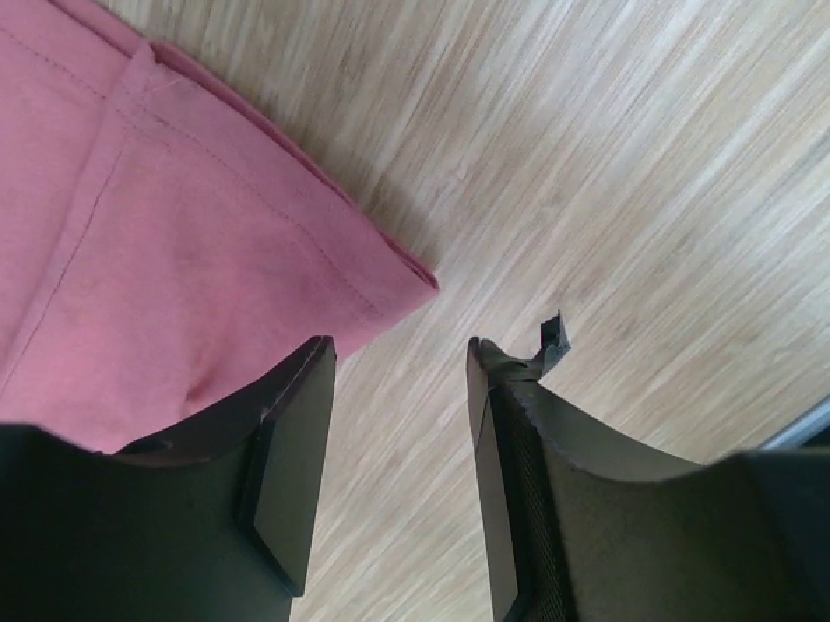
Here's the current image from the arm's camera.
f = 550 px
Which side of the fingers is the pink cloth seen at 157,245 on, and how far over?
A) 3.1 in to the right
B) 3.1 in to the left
B
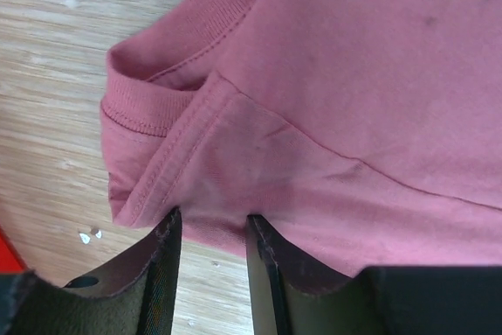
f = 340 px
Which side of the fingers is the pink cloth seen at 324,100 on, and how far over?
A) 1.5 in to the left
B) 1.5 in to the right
B
